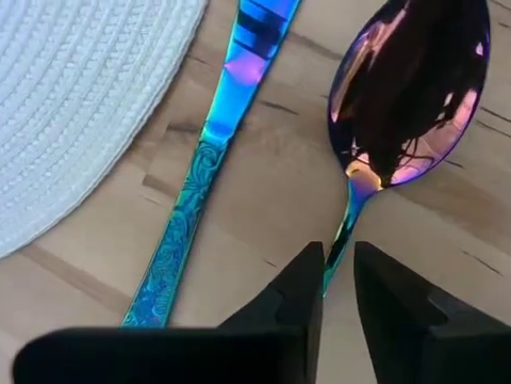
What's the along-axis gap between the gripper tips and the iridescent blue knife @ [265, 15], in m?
around 0.030 m

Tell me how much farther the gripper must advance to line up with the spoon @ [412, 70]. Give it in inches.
around 0.5 in

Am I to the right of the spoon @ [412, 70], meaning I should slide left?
no

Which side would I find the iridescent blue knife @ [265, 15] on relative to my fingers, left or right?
left

